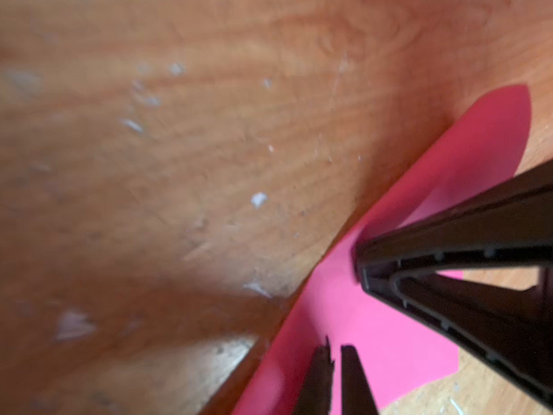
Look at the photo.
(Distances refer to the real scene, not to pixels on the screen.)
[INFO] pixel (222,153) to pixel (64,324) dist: 5.0cm
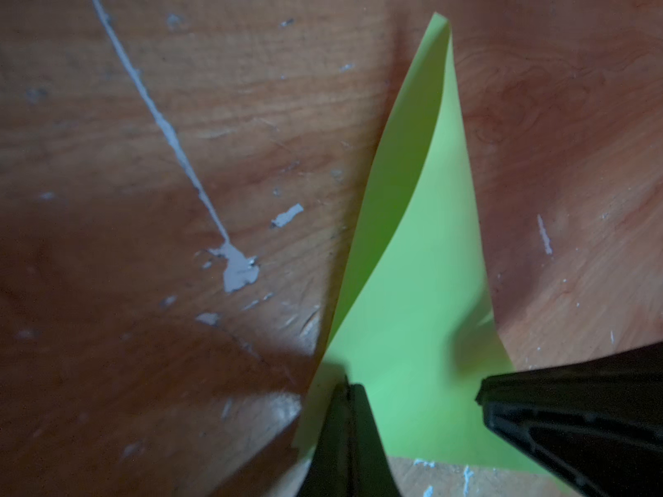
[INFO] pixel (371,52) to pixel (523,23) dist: 11.1cm
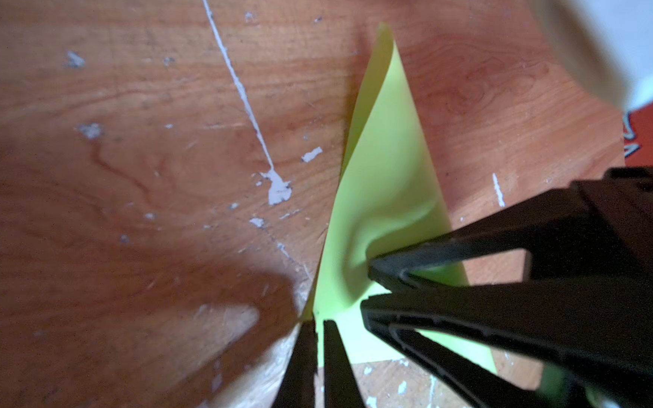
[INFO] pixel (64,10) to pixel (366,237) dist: 12.1cm
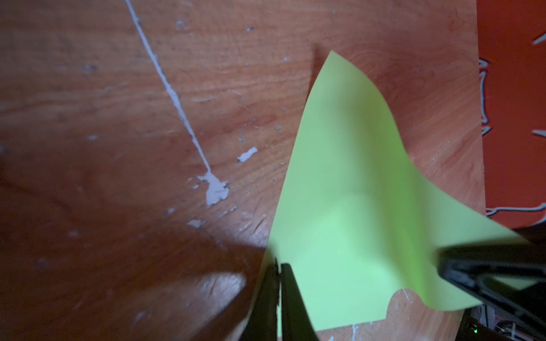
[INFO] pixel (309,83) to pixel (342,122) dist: 3.0cm
